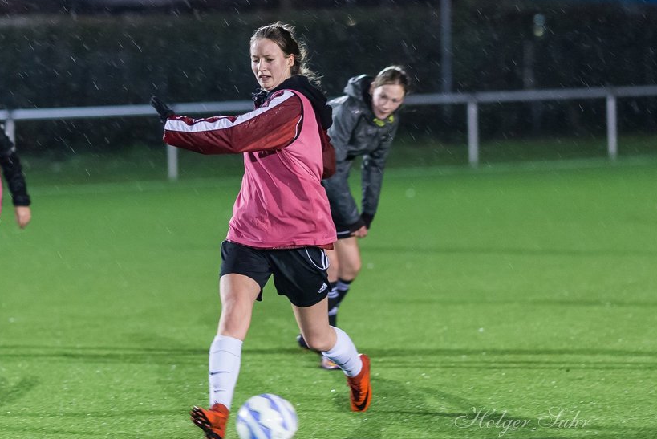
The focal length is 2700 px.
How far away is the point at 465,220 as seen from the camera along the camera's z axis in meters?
30.1

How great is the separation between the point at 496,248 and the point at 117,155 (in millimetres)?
24068

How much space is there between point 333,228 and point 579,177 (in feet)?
99.3

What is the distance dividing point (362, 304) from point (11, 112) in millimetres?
21964

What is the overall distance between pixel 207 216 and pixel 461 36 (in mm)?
29158

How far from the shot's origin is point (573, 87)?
63.3 m

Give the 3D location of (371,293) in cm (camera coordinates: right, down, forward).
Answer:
(32, 54, 1984)

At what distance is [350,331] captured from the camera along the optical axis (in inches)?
658

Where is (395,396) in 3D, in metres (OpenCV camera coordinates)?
(0.32, 0.84, 12.93)

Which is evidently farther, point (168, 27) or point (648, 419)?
point (168, 27)

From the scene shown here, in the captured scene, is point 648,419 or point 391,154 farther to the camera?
point 391,154

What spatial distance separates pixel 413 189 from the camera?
38702mm

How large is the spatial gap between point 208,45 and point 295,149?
143 feet

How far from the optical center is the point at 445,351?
50.0 feet

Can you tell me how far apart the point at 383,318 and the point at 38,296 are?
138 inches

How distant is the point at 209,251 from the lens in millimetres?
25307

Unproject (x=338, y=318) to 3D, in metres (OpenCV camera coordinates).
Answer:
(0.06, 0.65, 17.80)

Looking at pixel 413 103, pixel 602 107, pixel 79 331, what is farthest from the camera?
pixel 602 107

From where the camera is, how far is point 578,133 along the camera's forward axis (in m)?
57.6

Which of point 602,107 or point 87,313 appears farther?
point 602,107

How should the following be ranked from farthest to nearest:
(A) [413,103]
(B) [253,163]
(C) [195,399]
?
(A) [413,103] → (C) [195,399] → (B) [253,163]

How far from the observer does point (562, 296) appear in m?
19.1

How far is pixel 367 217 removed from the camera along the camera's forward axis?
14924 mm
